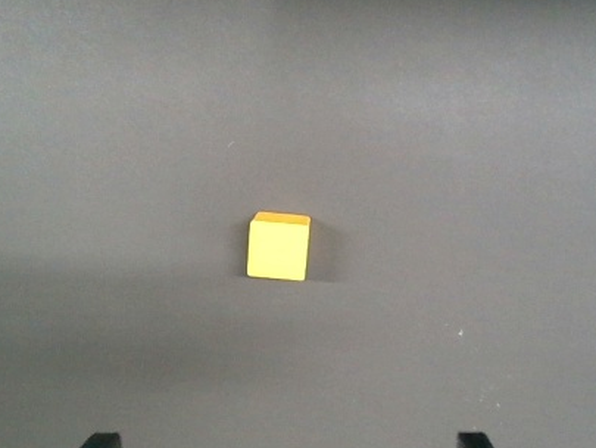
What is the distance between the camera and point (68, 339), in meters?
about 0.570m
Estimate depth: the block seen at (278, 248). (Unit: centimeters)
about 49.7cm
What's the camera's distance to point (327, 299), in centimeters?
about 55.4cm
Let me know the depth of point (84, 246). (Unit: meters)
about 0.554m
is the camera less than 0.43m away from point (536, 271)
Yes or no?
no
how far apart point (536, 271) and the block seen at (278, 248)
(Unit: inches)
about 10.0in
